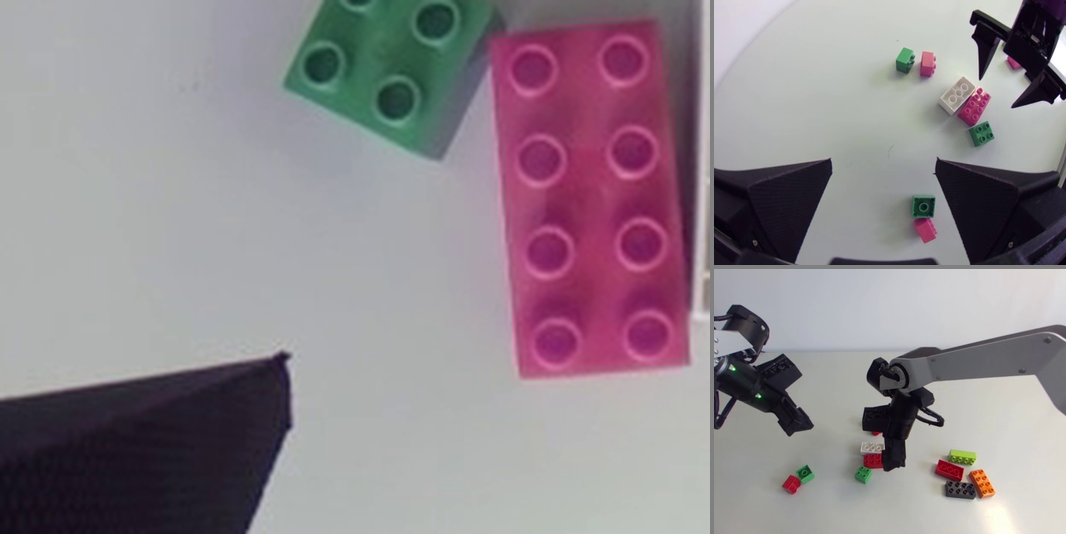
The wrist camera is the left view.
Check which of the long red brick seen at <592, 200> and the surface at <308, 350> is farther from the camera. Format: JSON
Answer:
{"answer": "surface at <308, 350>"}
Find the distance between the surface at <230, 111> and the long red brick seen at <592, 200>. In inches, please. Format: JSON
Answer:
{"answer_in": 3.3}
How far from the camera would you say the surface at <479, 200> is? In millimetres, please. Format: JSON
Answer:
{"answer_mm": 156}
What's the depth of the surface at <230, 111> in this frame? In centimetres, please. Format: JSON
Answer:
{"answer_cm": 17.2}
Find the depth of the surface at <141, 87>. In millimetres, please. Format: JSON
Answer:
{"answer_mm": 179}
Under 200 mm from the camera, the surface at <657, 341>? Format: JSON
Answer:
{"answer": true}
